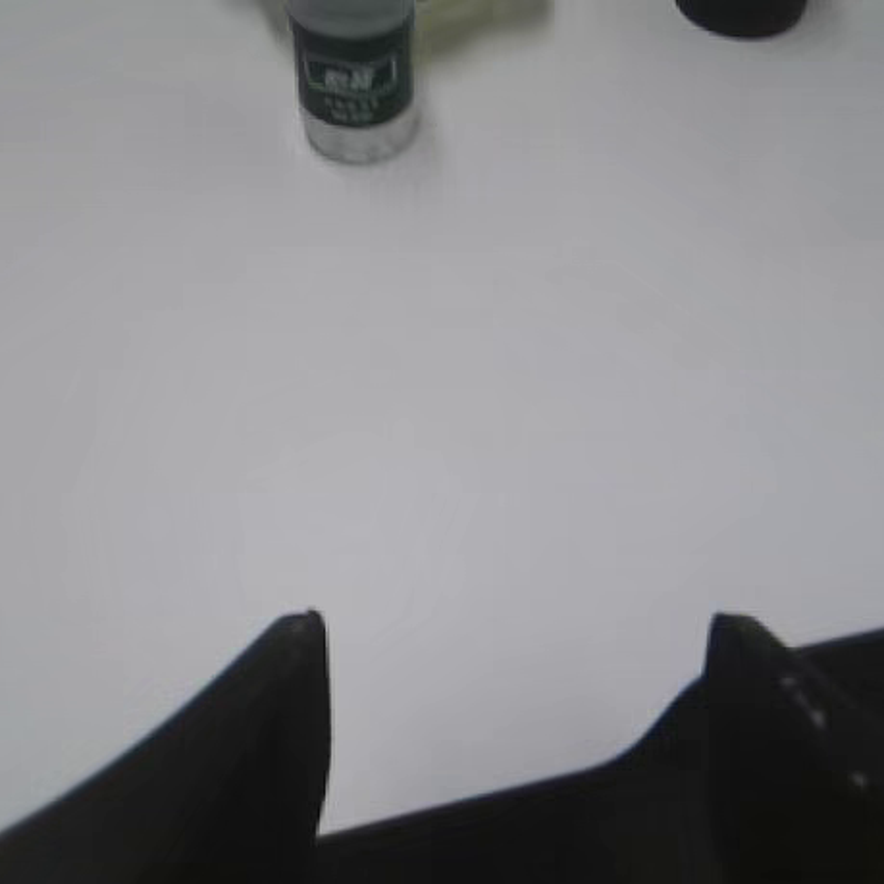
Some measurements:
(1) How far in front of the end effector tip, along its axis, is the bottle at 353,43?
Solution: approximately 354 mm
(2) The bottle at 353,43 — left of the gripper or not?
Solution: yes
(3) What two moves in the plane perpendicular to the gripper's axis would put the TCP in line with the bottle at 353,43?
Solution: 67 mm left and 81 mm up
